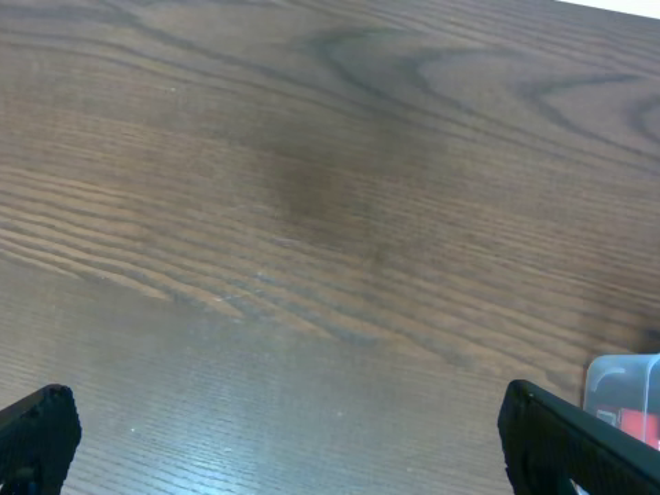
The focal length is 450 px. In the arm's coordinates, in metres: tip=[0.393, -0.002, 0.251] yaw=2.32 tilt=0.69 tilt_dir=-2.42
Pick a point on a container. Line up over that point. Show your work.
Container: at (649, 393)
Going straight down, the gripper lands at: (270, 367)
Gap right in the image ≈ 0.255 m
Gap up in the image ≈ -0.015 m
Image right, in the arm's axes = (cos(yaw), sin(yaw)) = (cos(2.32), sin(2.32)) = (-0.681, 0.732)
Image up, in the arm's axes = (-sin(yaw), cos(yaw)) = (-0.732, -0.681)
Move = gap right * image right + gap up * image up = 0.255 * (-0.681, 0.732) + (-0.015) * (-0.732, -0.681) = (-0.163, 0.197) m
New position = tip + move = (0.393, -0.002) + (-0.163, 0.197) = (0.230, 0.195) m
Length of the move = sqrt((-0.163)^2 + 0.197^2) = 0.256 m
Lined up to begin with (within 0.02 m)? 0.256 >= 0.02, so no
